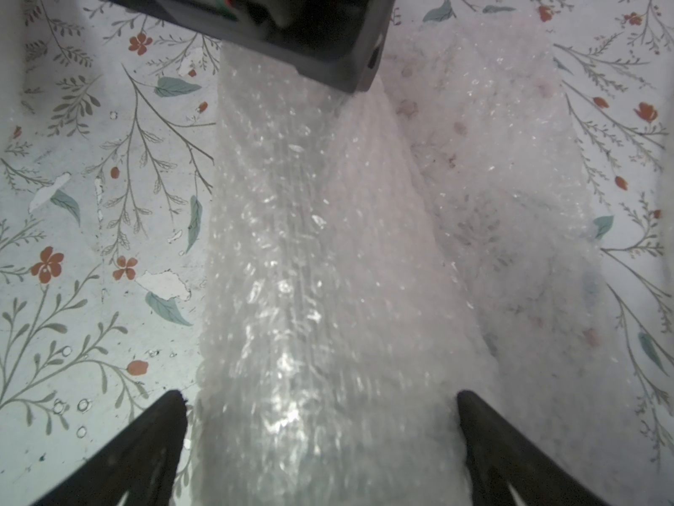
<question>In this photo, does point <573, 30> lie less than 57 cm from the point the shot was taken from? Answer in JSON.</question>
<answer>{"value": true}</answer>
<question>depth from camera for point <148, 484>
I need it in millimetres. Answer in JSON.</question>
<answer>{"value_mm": 77}</answer>
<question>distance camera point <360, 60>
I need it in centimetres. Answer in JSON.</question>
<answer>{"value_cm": 7.6}</answer>
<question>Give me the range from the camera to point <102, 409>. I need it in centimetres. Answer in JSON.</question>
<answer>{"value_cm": 14.4}</answer>
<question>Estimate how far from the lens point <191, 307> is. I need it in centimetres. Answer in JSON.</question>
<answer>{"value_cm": 16.1}</answer>
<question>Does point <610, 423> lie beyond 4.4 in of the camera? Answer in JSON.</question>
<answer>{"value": true}</answer>
